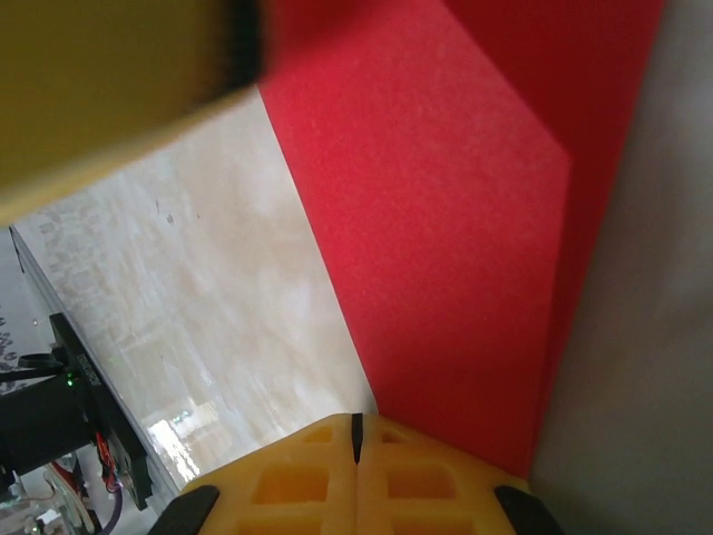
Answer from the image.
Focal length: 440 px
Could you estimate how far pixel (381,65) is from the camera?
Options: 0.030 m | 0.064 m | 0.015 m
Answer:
0.064 m
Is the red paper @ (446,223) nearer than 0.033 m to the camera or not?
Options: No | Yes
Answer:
No
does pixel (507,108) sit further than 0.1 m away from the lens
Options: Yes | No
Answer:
No
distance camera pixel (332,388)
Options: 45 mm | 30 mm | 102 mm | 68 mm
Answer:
102 mm
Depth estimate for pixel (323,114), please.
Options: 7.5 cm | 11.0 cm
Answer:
7.5 cm
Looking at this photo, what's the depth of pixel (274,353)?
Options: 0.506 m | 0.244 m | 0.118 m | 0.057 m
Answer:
0.118 m
